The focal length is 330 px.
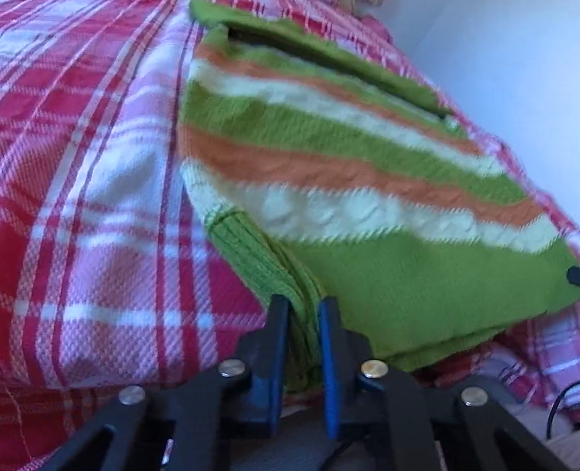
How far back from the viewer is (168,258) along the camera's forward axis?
14.0 centimetres

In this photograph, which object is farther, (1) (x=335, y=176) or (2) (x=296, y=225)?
(1) (x=335, y=176)

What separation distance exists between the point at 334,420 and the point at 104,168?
155 mm

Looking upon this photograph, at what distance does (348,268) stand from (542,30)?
192.6 cm

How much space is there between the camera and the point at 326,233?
0.556 feet

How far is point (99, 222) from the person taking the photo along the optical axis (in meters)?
0.132

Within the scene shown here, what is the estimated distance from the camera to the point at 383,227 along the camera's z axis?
0.189m

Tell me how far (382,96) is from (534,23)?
171.0 cm

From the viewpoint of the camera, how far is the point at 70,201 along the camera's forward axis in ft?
0.431

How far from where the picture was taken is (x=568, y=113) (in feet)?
3.382

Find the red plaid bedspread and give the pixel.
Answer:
(20, 125)

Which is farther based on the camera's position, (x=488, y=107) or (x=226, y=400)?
(x=488, y=107)

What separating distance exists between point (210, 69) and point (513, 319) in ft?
0.964

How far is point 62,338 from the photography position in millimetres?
97

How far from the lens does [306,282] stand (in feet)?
0.417

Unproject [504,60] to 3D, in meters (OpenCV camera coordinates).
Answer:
(1.175, -0.957, 1.326)

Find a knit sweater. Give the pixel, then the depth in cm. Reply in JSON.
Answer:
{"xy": [340, 157], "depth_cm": 22.4}

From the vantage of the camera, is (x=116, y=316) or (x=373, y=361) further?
(x=116, y=316)

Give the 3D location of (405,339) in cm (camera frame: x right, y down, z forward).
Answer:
(5.5, 5.1, 14.6)
